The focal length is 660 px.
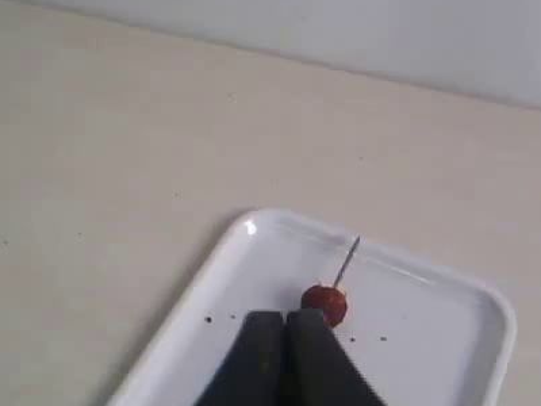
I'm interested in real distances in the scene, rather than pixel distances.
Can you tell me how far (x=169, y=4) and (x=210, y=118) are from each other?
0.434ft

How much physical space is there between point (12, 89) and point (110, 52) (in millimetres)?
93

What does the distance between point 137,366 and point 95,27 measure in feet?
1.236

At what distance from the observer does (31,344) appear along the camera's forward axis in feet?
1.407

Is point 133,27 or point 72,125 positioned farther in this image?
point 133,27

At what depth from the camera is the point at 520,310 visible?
41.5 centimetres

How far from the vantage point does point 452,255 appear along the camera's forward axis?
445mm

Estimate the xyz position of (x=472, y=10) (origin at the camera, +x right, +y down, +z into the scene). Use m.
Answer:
(0.147, -0.140, 0.480)

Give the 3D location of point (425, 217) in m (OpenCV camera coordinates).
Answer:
(0.109, 0.010, 0.468)

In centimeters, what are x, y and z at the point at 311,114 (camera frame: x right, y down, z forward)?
(3.4, -7.3, 54.6)

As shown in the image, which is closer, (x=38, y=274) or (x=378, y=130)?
(x=38, y=274)

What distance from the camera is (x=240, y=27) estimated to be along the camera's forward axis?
59.4 cm

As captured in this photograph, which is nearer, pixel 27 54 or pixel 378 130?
pixel 378 130

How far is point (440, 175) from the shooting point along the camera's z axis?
1.610ft

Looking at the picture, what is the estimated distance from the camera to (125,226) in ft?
1.586

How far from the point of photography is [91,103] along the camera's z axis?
0.578m

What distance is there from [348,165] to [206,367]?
18.8cm

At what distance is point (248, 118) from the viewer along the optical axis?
0.549 metres

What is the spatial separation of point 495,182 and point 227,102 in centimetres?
22.7

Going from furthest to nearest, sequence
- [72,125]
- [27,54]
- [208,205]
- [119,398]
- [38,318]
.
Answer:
1. [27,54]
2. [72,125]
3. [208,205]
4. [38,318]
5. [119,398]

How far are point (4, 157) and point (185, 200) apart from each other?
0.161m

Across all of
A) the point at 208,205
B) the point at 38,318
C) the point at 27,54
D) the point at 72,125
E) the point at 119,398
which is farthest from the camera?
the point at 27,54

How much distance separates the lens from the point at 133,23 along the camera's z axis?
650mm
